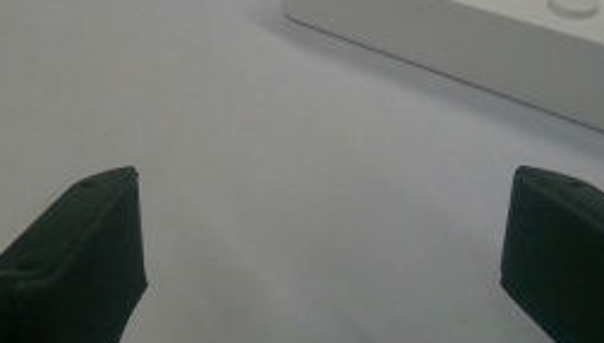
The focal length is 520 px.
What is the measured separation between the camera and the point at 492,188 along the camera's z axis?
16.5 cm

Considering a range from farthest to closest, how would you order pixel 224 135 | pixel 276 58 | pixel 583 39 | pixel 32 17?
1. pixel 32 17
2. pixel 276 58
3. pixel 224 135
4. pixel 583 39

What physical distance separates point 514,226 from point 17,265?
80 mm

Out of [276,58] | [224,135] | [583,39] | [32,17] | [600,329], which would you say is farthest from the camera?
[32,17]

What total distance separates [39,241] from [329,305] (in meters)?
0.09

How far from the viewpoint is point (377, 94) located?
194mm

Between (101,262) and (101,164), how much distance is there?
0.11m

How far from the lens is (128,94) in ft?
0.66

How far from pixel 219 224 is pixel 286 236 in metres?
0.02

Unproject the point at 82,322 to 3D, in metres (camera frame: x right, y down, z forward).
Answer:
(-0.030, 0.020, 0.068)

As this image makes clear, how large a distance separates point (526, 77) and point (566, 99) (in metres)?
0.01

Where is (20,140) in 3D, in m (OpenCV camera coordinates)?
(-0.104, -0.012, 0.185)

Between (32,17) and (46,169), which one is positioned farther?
(32,17)

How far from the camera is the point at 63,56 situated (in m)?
0.22

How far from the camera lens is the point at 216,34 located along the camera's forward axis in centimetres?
22.4

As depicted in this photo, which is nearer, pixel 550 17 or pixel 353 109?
pixel 550 17

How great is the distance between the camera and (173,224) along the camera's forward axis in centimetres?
15.9

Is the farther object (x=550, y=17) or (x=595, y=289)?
(x=550, y=17)

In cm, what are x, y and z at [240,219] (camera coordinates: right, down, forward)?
(-1.9, 1.5, 16.0)

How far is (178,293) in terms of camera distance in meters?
0.14

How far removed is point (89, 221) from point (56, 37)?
0.611 feet

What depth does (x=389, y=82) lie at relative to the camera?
0.20 m

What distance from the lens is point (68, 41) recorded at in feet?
0.74
